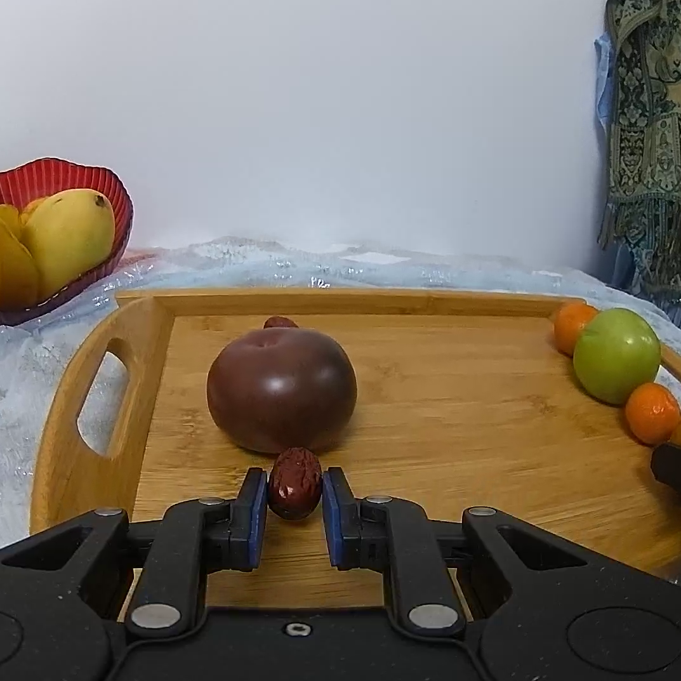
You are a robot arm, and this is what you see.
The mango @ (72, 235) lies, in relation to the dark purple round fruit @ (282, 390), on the left side of it in the image.
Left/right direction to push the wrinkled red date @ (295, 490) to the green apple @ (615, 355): right.
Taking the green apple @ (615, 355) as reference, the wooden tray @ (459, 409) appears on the left side in the photo.
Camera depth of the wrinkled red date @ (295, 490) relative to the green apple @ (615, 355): closer.
